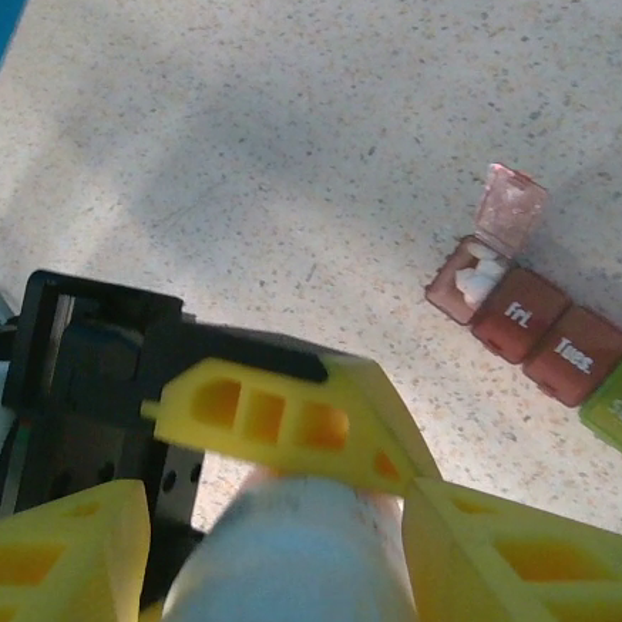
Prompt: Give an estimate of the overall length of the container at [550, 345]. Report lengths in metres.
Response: Approximately 0.040 metres

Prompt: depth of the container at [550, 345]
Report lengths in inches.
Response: Approximately 9.5 inches

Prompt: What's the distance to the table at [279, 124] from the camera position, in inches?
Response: Approximately 13.9 inches

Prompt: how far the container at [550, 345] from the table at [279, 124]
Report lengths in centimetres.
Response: Approximately 20.7 centimetres

